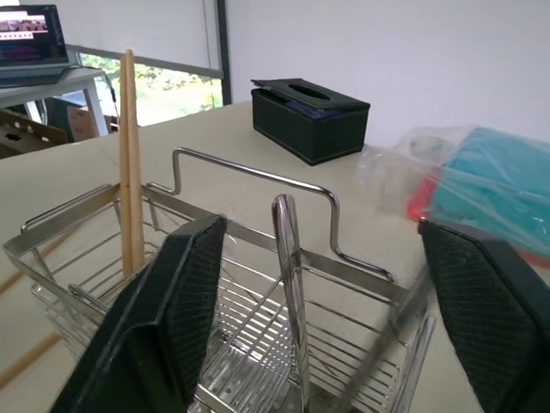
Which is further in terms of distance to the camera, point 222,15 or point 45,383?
point 222,15

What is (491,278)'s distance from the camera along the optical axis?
2.61 inches

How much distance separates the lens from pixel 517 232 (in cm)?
35.5

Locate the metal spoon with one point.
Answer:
(291, 285)

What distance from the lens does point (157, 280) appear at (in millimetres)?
65

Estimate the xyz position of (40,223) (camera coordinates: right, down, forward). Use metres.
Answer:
(-0.133, 0.009, 0.193)

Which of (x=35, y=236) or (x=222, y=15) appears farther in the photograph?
(x=222, y=15)

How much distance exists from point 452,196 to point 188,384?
39.4 centimetres

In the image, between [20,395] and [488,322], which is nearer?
[488,322]

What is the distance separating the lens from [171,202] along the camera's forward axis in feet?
0.70

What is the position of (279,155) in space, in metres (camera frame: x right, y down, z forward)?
(0.015, -0.094, 0.619)

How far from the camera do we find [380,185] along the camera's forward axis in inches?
19.31

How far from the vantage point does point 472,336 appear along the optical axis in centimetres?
7.2

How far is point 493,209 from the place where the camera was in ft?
1.18

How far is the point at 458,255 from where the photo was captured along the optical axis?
3.09 inches

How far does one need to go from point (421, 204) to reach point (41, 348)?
1.417ft

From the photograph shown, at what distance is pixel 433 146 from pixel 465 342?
0.47 metres

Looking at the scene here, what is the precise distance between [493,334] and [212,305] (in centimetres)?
6.0
